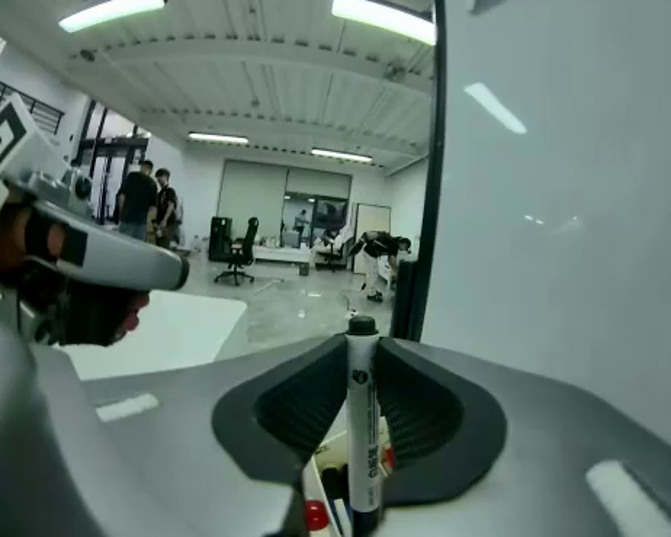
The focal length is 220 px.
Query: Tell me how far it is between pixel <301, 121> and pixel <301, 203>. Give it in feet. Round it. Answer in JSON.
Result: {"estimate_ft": 6}
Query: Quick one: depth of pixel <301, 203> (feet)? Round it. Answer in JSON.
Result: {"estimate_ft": 15}
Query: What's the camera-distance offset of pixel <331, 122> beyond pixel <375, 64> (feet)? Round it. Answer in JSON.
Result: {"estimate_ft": 5}
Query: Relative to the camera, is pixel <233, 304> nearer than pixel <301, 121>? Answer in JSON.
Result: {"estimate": true}
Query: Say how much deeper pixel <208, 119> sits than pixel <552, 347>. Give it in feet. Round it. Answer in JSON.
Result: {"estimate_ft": 10}
